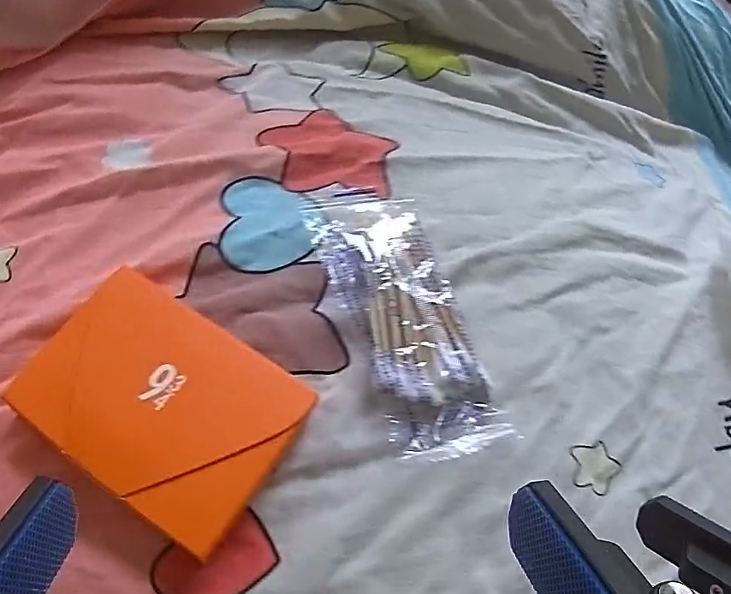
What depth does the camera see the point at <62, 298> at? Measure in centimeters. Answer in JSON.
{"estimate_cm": 20.8}
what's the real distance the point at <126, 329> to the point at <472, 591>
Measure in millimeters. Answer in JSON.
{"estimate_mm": 175}
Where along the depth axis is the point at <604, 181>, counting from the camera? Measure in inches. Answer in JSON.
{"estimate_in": 14.4}
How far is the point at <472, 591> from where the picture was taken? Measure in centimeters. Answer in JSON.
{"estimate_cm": 18.8}
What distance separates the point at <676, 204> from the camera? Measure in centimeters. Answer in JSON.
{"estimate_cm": 38.3}
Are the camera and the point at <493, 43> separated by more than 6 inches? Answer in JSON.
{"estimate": true}
